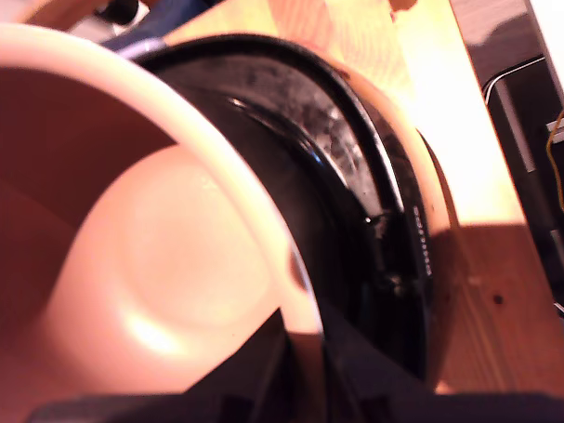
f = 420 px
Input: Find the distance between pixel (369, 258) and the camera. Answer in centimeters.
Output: 17.0
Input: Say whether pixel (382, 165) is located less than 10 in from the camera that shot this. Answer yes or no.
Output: yes
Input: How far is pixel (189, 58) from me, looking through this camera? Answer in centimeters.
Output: 20.3
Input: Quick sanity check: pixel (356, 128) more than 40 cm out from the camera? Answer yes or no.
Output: no
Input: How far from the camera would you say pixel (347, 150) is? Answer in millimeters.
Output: 173
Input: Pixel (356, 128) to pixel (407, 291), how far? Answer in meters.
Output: 0.068
